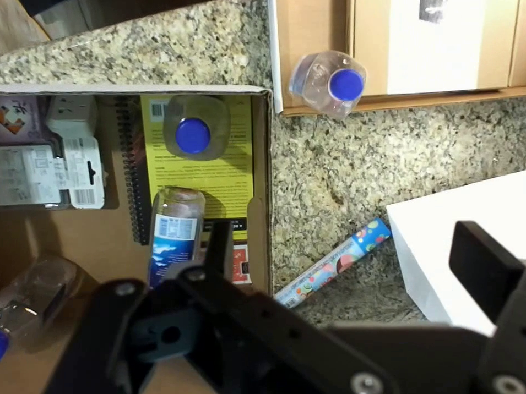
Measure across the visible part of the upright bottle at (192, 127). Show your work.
True size ≈ 6.6 cm
Edge pixels: (163, 126), (229, 129)
Size in pixels = √((229 - 163)² + (129 - 126)²) = 66 px
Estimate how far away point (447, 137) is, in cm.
61.3
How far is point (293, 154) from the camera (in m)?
0.594
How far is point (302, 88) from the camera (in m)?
0.474
